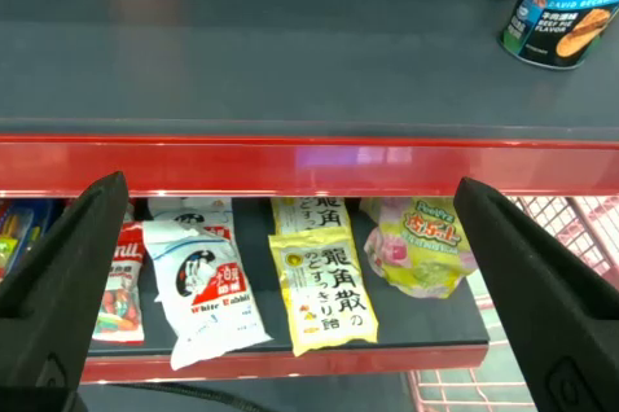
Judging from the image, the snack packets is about 18 cm long.
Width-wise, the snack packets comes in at 12 cm.
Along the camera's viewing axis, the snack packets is 62 cm out.
